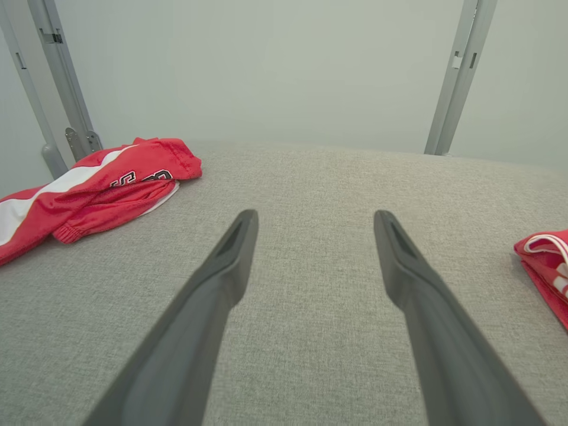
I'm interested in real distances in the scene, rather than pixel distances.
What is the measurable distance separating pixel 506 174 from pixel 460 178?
93mm

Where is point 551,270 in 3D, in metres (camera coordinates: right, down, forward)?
(0.216, 0.047, 0.212)

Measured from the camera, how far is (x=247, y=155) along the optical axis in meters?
0.44

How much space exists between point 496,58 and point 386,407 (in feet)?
2.62

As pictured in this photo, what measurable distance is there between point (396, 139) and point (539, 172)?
0.39 metres

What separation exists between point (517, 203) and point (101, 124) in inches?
39.28

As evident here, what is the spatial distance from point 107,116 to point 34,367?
2.680ft

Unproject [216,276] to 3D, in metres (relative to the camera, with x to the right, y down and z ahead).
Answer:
(-0.018, 0.017, 0.079)

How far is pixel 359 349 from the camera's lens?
0.20m

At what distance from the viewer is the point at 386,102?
0.71 meters

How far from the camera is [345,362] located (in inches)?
7.53

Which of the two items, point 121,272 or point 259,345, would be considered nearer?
point 259,345

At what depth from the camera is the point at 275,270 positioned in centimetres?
25.0

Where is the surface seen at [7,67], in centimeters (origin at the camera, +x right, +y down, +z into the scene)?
(-59.6, -31.5, 62.5)

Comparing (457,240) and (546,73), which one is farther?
(546,73)

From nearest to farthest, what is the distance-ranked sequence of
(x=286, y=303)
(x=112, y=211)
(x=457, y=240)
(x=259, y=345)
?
1. (x=259, y=345)
2. (x=286, y=303)
3. (x=457, y=240)
4. (x=112, y=211)

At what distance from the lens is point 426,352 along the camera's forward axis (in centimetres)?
6.3

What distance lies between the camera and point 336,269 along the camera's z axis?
247 millimetres

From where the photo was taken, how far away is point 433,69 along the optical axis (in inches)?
25.91

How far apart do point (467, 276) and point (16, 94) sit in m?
0.92

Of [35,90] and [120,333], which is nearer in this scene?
[120,333]

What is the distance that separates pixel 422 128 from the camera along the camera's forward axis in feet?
2.43

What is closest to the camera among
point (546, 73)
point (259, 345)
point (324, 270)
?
point (259, 345)
